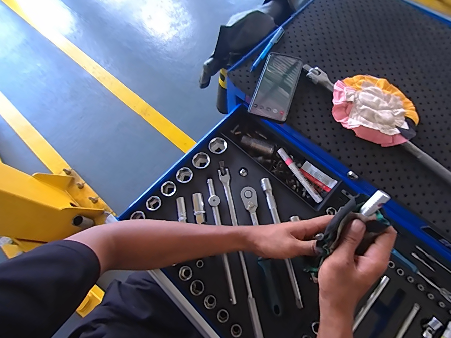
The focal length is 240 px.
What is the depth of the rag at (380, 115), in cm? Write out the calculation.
Edge pixels: (331, 113), (418, 114)
True size ≈ 16.9 cm
Size in the image = √((418 − 331)² + (114 − 113)²) = 87 px
Depth = focal length × true size / size in the image = 240 × 16.9 / 87 = 46.6 cm
